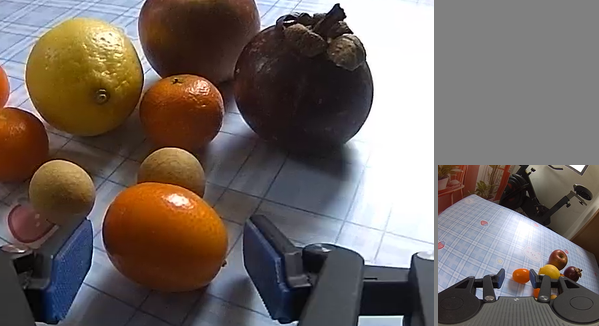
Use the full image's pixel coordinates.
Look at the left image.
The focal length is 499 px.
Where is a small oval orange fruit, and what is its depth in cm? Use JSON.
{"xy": [164, 236], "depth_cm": 13.1}
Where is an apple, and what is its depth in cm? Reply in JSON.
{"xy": [198, 26], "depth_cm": 23.7}
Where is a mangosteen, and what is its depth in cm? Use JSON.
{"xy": [301, 86], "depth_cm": 18.7}
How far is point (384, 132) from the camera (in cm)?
21.7
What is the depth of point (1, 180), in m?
0.21
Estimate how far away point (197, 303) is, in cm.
15.8
